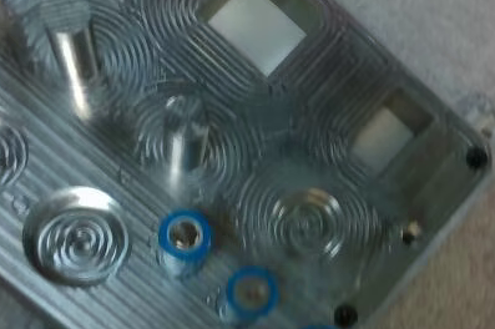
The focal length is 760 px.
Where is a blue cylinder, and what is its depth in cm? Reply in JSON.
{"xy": [185, 231], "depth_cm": 26.3}
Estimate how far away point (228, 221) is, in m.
0.309
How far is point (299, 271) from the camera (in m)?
0.314
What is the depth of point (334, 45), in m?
0.329
